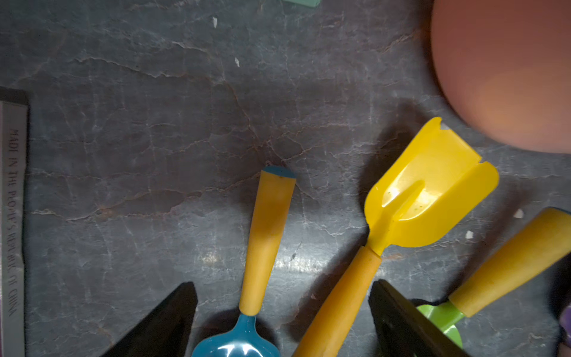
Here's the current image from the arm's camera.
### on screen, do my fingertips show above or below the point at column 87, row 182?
below

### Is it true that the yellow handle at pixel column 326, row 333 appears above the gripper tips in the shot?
no

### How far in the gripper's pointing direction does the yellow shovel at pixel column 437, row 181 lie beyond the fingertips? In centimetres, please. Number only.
7.4

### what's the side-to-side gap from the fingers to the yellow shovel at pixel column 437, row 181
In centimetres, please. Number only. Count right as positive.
11.9

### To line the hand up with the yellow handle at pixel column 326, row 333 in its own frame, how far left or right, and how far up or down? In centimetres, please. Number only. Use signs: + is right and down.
[3.1, 7.3]

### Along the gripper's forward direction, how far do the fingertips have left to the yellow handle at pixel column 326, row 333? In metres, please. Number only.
0.020

